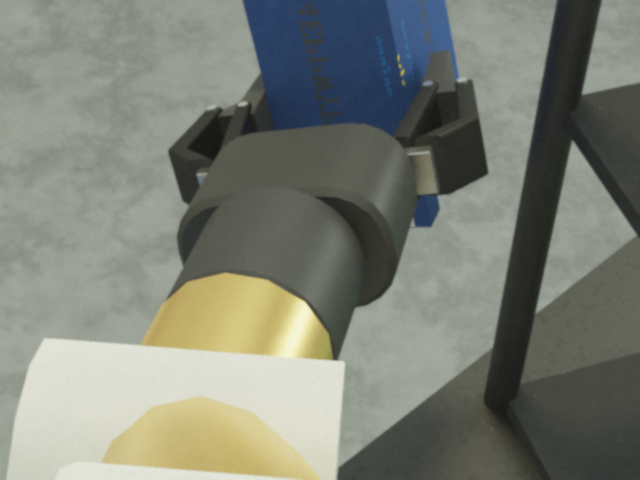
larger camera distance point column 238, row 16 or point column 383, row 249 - point column 238, row 16
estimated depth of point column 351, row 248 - 532 mm
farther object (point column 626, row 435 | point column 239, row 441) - point column 626, row 435
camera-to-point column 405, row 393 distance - 1704 mm
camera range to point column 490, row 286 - 1824 mm
